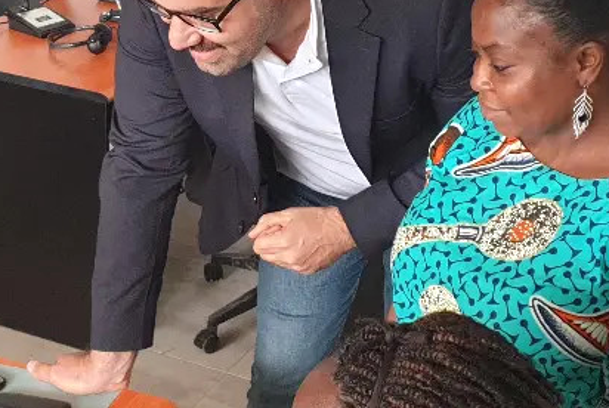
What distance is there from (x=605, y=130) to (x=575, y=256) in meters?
0.16

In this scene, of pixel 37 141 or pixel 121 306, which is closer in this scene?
pixel 121 306

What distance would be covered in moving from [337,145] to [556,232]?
0.70 m

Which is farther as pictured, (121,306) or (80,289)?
(80,289)

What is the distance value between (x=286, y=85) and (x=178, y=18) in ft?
1.03

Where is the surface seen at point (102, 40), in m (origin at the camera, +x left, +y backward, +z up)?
(0.55, -3.43, 0.45)

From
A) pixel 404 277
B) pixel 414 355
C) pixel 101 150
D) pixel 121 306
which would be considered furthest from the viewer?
pixel 101 150

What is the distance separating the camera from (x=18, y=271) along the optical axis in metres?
3.50

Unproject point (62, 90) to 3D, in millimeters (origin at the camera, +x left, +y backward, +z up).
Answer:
(621, -3197, 291)

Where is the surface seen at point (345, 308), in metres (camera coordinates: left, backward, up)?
(-0.07, -2.28, -0.19)

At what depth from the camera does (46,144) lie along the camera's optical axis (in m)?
3.30

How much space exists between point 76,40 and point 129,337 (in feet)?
5.49

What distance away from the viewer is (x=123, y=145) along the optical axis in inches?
83.0

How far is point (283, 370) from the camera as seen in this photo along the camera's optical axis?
2.26m

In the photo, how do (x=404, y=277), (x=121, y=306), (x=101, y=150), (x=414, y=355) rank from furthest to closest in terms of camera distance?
1. (x=101, y=150)
2. (x=121, y=306)
3. (x=404, y=277)
4. (x=414, y=355)

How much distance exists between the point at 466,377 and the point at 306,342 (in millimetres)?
1053

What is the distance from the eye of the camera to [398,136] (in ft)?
7.04

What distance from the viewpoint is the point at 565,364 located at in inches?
60.6

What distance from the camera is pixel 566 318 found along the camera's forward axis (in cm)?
151

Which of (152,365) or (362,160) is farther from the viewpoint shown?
(152,365)

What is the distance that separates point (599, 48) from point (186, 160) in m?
0.84

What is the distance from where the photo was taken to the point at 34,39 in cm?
351

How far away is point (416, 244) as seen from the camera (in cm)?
164
